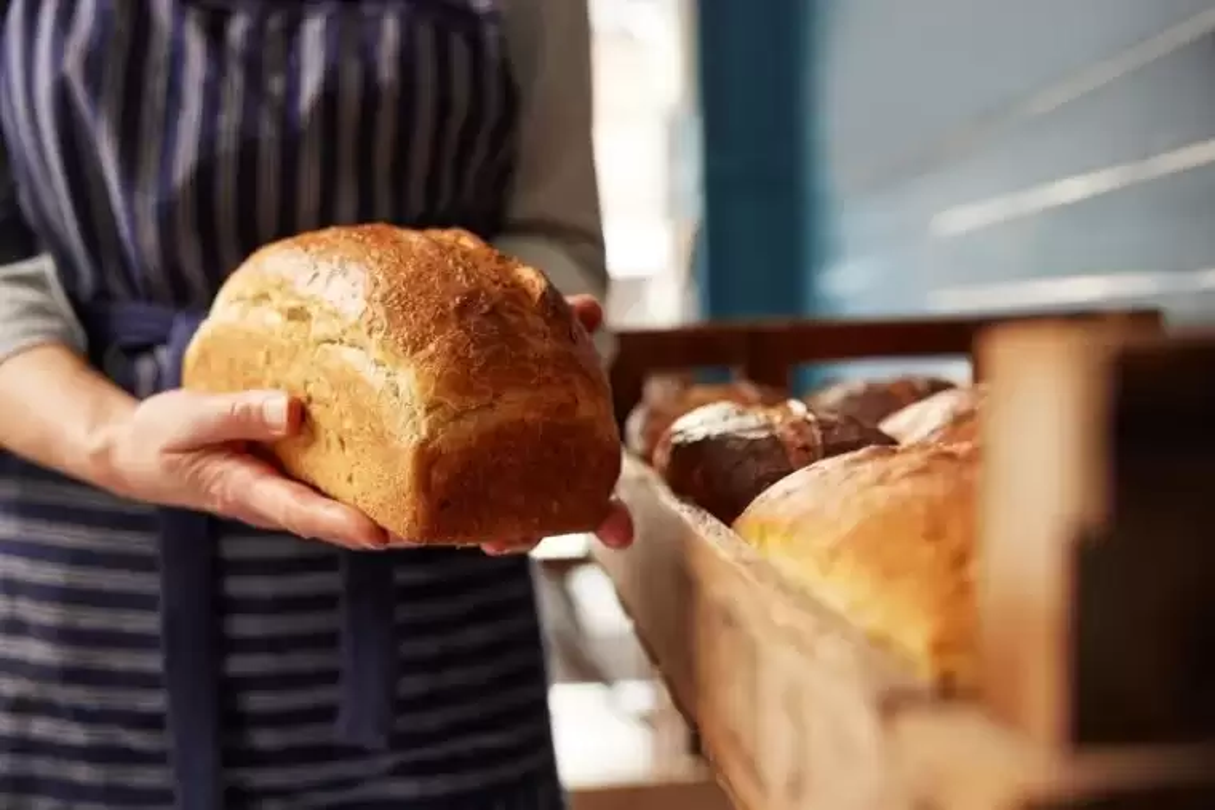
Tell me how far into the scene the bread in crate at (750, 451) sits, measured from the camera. About 1.53m.
